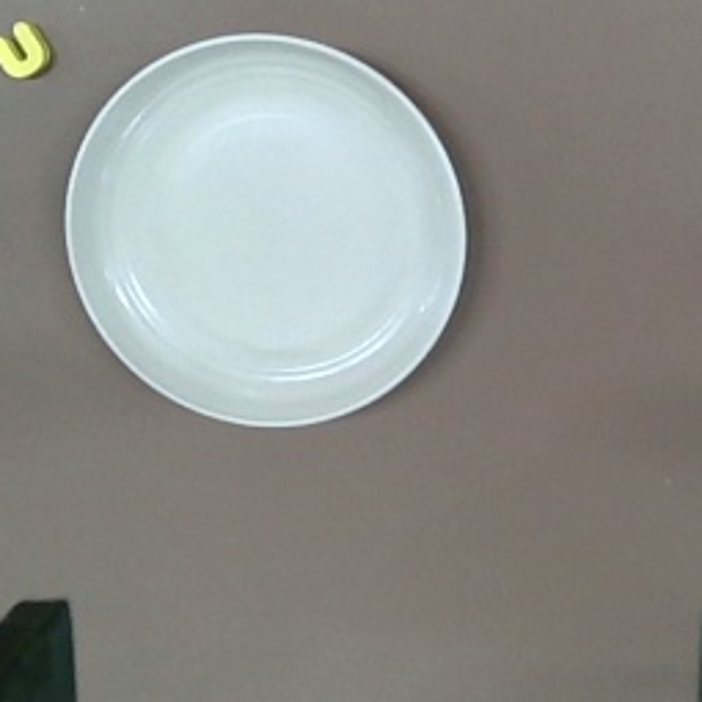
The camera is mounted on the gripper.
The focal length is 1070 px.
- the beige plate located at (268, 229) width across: 20 centimetres
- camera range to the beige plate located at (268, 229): 55 centimetres
